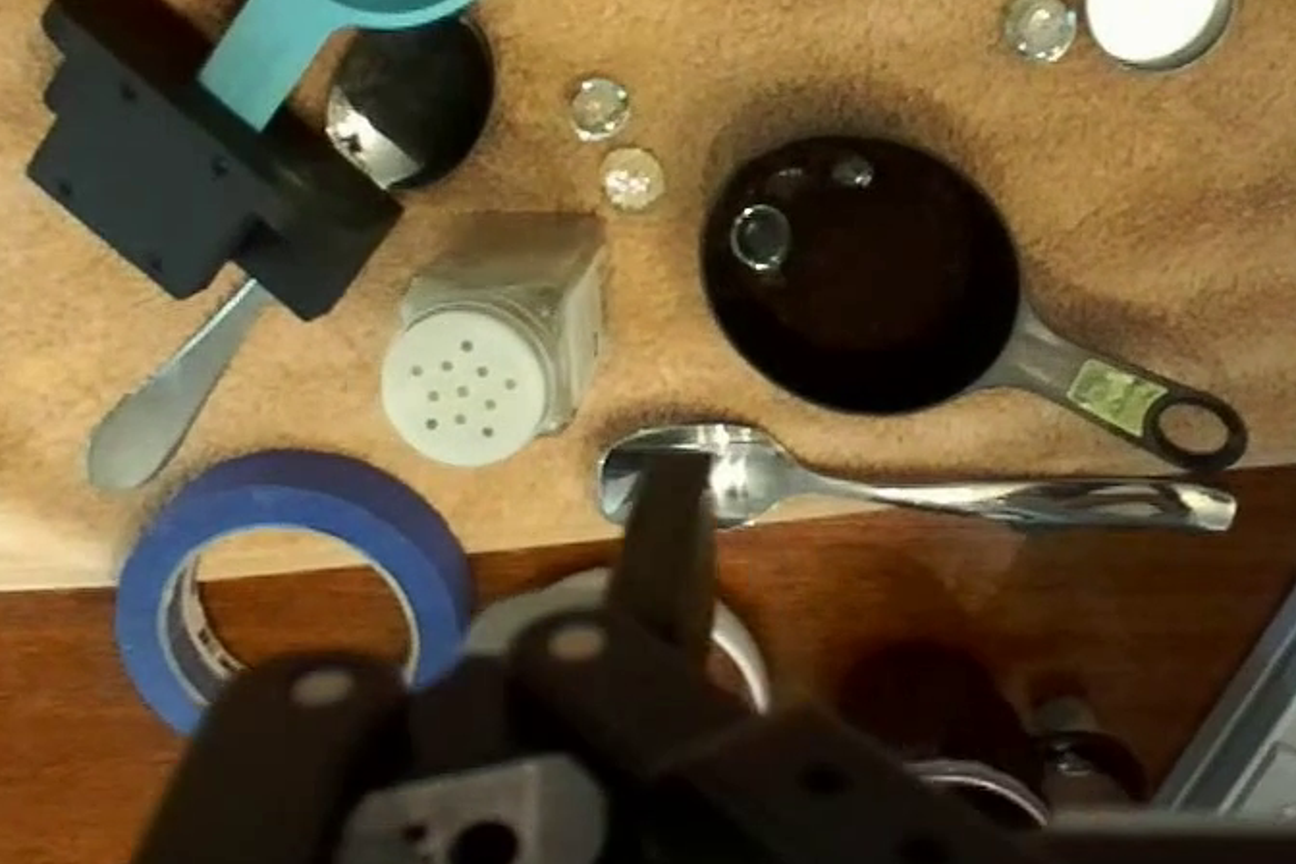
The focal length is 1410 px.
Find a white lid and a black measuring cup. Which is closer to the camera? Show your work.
White lid: at (465, 386), depth ≈ 34.3 cm
Black measuring cup: at (857, 269), depth ≈ 43.6 cm
Comparison: 34.3 < 43.6
Closer to the camera: white lid
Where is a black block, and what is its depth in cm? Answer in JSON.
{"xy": [191, 161], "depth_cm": 37.5}
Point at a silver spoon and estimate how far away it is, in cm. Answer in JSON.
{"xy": [1003, 500], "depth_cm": 46.7}
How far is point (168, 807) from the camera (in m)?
0.10
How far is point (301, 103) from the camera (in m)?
0.42
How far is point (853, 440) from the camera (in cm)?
45.9
